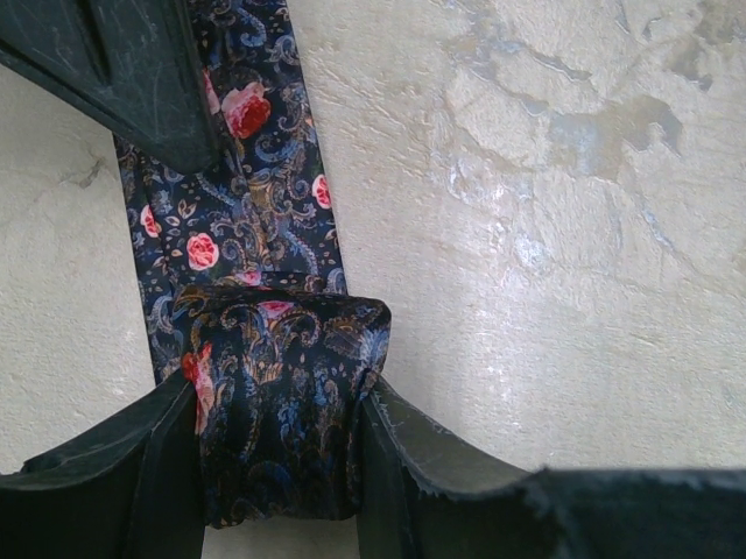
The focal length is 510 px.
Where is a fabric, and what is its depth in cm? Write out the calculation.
Pixel: (283, 348)
Endpoints: (281, 290), (281, 514)
Apparent size = 514 − 290 = 224 px
Real size ≈ 5.2 cm
Distance from the camera = focal length × real size / apparent size = 510 × 5.2 / 224 = 11.8 cm
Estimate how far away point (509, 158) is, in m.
0.17
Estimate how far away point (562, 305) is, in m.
0.16
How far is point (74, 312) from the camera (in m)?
0.17
